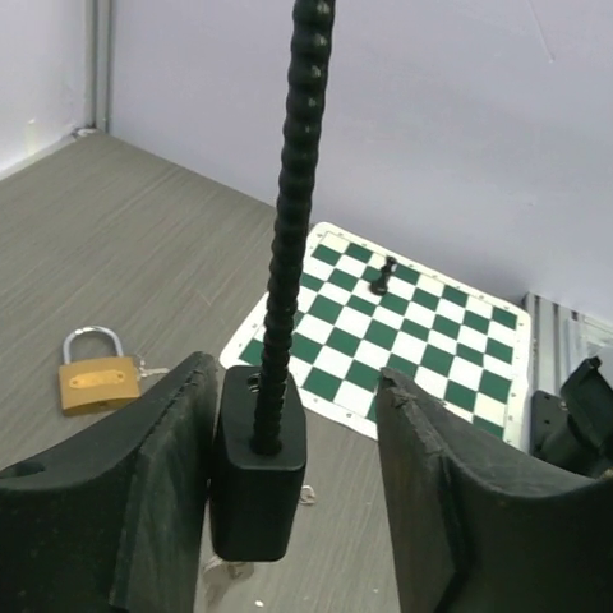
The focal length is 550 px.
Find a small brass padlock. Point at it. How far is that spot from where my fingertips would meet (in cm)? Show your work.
Where the fingertips would meet: pixel (298, 376), depth ≈ 14.9 cm
Small brass padlock: pixel (97, 382), depth ≈ 50.6 cm
Ahead = object depth - fingertip depth = 50.6 - 14.9 = 35.7 cm
Right of the fingertips ≈ -19.2 cm
Down from the fingertips ≈ 5.0 cm
Distance = √(ahead² + right² + down²) = √(35.7² + (-19.2)² + 5.0²) = 40.8 cm
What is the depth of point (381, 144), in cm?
77.4
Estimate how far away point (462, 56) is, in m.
0.678
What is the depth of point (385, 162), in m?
0.787
